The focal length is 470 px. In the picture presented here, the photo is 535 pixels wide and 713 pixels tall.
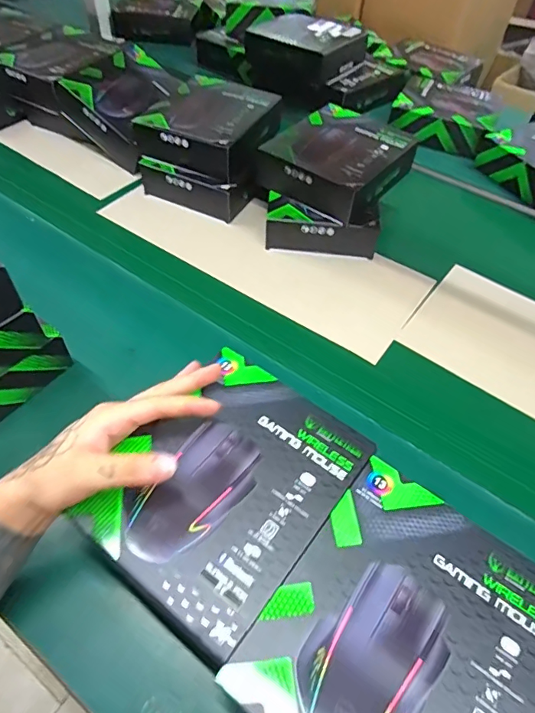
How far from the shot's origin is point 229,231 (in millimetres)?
705

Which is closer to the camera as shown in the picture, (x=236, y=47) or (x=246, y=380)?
(x=246, y=380)

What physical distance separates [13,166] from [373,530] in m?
0.872

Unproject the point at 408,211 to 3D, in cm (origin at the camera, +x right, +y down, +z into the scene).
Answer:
(26.7, -27.5, 89.4)

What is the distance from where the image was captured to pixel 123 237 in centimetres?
72.3

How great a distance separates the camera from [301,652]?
27.6cm

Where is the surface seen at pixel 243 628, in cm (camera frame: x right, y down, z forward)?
(-1.5, 16.7, 28.4)

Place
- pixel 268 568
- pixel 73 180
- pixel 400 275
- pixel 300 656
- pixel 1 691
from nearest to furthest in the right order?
pixel 300 656 → pixel 268 568 → pixel 400 275 → pixel 73 180 → pixel 1 691

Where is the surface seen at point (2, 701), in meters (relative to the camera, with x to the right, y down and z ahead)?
(-0.526, 0.685, 0.917)

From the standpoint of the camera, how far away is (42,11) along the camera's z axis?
47.59 inches

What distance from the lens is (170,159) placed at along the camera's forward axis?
2.255 ft

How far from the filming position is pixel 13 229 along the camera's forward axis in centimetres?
63.2

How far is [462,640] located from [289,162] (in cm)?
55.5

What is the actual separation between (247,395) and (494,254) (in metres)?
0.647

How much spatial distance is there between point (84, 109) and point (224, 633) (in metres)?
0.750

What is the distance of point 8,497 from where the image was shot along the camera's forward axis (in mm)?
322

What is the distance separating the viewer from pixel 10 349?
1.444ft

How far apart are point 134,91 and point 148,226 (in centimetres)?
23.8

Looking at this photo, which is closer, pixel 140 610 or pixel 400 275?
pixel 140 610

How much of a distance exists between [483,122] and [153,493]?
0.819 meters

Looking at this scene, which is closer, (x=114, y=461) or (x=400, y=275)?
(x=114, y=461)

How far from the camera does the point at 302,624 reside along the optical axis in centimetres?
28.6

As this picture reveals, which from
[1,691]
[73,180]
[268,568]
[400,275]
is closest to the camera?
[268,568]
